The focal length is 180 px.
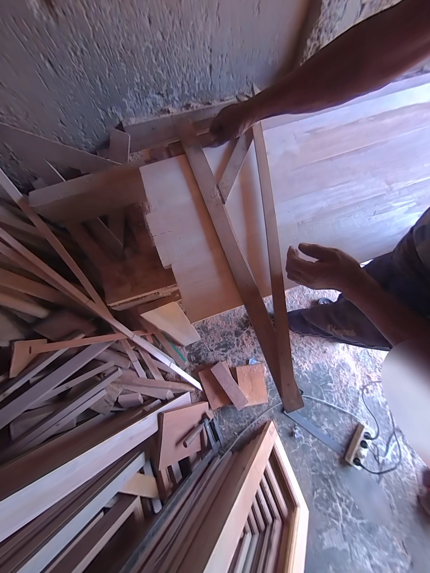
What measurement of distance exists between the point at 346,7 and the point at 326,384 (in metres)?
1.52

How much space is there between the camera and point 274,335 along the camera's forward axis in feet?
1.35

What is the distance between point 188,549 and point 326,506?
0.71m

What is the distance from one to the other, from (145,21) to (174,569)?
5.235ft

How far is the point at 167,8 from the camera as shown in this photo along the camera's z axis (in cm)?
50.8

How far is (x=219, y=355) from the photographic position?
1092 millimetres

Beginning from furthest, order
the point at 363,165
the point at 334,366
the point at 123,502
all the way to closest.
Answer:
the point at 334,366, the point at 123,502, the point at 363,165

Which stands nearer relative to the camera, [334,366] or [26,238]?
[26,238]

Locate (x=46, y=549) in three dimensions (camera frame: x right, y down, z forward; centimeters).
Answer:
(-46.4, 72.2, 50.0)

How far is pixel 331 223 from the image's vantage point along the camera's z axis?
0.47 meters

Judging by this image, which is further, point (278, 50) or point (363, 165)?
point (278, 50)

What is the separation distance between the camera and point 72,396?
83.8 cm

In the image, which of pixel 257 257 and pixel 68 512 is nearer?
pixel 257 257

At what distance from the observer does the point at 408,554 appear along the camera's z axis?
2.665ft

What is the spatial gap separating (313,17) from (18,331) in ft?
5.47

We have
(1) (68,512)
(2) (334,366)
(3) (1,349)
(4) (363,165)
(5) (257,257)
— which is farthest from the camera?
(2) (334,366)

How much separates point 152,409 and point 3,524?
51.3cm

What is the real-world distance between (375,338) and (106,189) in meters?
0.93

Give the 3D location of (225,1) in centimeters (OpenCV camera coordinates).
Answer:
(3.1, -82.2, 52.5)

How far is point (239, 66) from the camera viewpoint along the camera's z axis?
2.167 ft

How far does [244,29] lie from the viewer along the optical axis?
1.919 ft

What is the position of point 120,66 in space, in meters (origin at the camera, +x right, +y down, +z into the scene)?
(-0.300, -0.696, 0.575)

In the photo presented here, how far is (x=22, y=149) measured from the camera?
598mm
